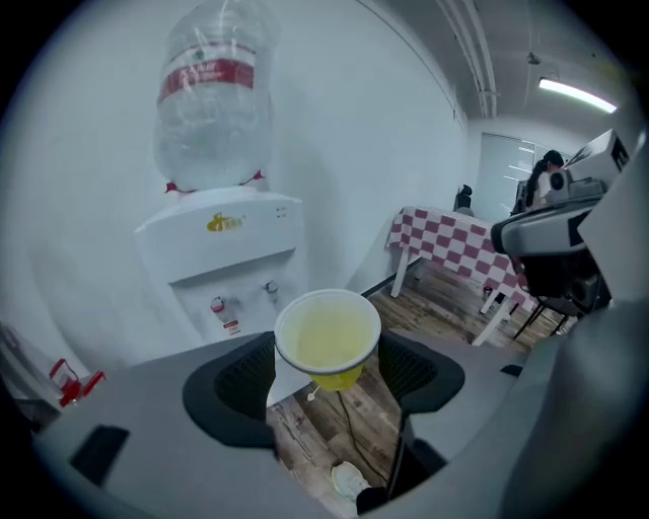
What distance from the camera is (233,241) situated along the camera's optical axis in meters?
0.219

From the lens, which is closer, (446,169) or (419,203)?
(419,203)

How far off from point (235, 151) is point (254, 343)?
31.8 cm

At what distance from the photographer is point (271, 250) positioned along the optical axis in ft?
0.876

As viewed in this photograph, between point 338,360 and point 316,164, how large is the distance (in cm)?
61.2

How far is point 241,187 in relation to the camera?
27.3cm

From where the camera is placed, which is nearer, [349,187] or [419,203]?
[349,187]

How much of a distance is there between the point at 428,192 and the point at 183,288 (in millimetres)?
1673

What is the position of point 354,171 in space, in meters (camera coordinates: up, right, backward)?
(0.397, 0.133, -0.641)

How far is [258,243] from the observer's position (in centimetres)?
24.6

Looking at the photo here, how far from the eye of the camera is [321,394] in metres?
0.569

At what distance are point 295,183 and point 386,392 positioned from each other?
3.296 feet

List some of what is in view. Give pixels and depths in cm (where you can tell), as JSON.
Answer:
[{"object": "red bottle label", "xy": [206, 74]}, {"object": "yellow paper cup", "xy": [327, 337], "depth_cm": 8.7}, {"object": "taps", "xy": [271, 290], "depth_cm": 28.2}]

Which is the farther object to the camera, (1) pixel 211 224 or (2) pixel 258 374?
(1) pixel 211 224

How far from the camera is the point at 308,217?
60.0 cm

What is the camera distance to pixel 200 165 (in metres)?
0.200

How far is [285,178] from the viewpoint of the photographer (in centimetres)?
48.0

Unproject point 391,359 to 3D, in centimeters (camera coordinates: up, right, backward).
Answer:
(-5.2, 3.4, -6.7)
